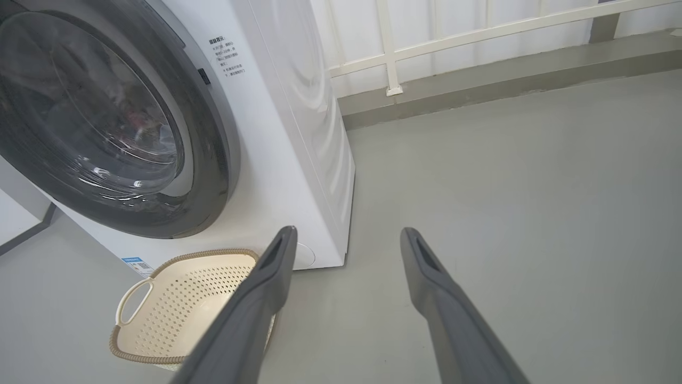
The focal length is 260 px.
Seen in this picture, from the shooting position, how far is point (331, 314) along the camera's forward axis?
517 millimetres

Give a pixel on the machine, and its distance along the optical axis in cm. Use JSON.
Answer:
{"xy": [299, 133], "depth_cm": 43.2}

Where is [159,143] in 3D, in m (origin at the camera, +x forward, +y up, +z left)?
(0.477, 0.088, 0.335)

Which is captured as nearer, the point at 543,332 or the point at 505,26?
the point at 543,332

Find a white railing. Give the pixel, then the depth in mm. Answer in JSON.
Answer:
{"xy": [389, 48], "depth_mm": 1048}

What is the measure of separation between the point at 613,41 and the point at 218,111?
4.903 ft

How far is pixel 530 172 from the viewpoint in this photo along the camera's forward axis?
26.27 inches

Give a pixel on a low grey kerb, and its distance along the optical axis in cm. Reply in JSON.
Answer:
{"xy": [480, 85], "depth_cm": 100.8}

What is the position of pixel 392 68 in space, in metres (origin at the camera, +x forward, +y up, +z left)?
(1.088, 0.512, -0.216)

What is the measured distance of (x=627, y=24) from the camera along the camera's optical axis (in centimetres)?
99.5

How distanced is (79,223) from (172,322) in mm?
313

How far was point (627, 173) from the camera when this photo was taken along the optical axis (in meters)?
0.570

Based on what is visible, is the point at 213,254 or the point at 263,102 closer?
the point at 263,102

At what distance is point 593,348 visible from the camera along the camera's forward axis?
0.355 metres

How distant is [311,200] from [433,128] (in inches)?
27.58

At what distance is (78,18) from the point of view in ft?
0.947

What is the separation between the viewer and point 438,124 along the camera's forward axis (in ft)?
3.270

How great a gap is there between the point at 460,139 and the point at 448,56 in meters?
0.509

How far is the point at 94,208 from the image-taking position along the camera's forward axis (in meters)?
0.489

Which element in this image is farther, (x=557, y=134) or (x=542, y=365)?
(x=557, y=134)
